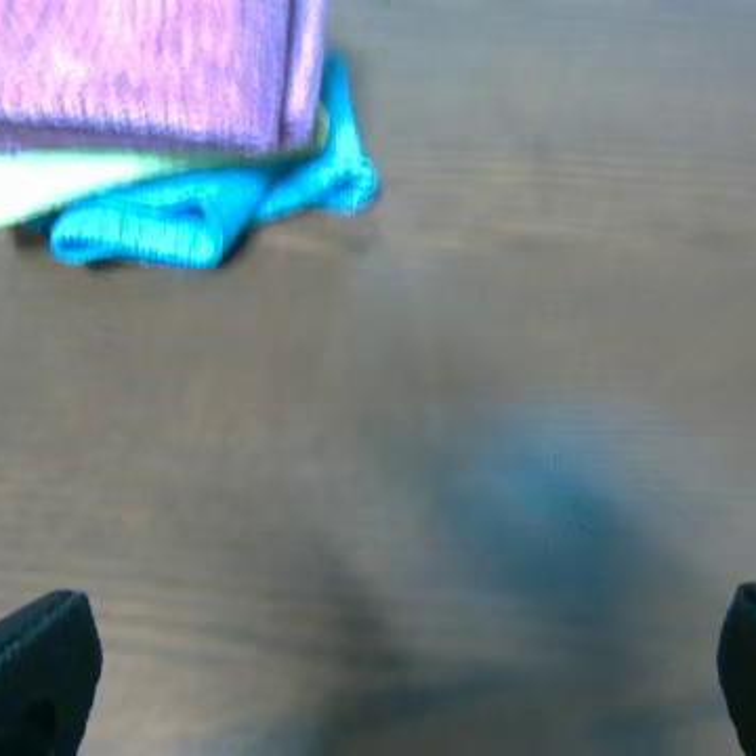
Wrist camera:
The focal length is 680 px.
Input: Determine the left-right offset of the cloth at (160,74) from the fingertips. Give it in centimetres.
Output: 8.5 left
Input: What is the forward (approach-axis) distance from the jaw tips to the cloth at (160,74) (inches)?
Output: 7.7
